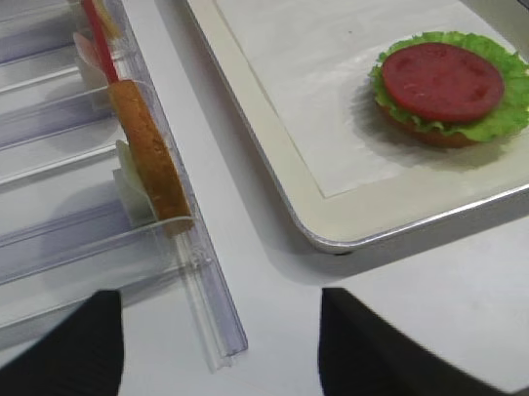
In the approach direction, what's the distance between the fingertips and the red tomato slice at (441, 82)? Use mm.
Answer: 248 mm along the approach axis.
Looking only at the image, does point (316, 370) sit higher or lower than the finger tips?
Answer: Point (316, 370) is lower in the image.
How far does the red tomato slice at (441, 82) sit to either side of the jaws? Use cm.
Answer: About 16 cm to the right.
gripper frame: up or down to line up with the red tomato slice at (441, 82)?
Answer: The gripper should go up.
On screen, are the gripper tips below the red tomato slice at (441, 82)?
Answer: Yes.
